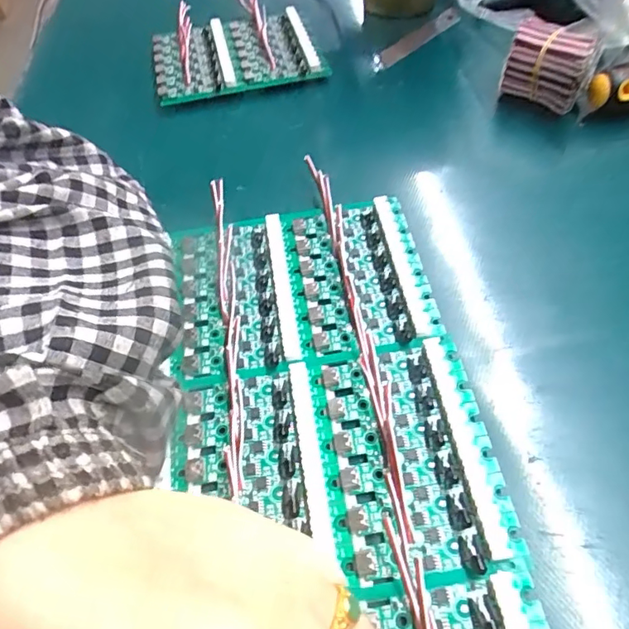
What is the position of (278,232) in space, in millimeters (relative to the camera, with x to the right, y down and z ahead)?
(-20, -46, 295)

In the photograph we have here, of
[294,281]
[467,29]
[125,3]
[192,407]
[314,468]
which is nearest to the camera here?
[314,468]

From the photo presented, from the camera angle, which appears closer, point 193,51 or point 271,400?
point 271,400

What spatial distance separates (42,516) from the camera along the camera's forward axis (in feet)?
0.46

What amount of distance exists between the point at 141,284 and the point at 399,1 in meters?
0.38

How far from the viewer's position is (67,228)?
0.23 meters

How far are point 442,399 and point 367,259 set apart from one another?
0.299ft

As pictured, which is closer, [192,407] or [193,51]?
[192,407]

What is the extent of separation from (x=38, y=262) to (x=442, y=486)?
18.5 cm

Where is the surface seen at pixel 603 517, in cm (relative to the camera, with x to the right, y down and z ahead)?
(11.2, 7.8, 19.4)

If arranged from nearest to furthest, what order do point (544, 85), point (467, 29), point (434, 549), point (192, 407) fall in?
1. point (434, 549)
2. point (192, 407)
3. point (544, 85)
4. point (467, 29)

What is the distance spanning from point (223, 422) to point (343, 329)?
72mm

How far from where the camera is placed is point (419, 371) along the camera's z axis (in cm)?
23.1

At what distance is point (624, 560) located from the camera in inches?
7.28

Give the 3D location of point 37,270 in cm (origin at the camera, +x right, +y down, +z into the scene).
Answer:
(-11.0, -1.7, 21.2)

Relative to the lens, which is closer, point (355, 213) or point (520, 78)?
point (355, 213)

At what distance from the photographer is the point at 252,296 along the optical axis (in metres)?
0.27

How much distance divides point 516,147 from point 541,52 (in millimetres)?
92

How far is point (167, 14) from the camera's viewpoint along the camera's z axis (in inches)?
19.76

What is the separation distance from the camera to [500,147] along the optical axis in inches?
16.19

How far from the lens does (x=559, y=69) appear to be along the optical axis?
0.31m

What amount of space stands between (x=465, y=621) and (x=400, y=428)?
0.07m

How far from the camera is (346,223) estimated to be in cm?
29.8
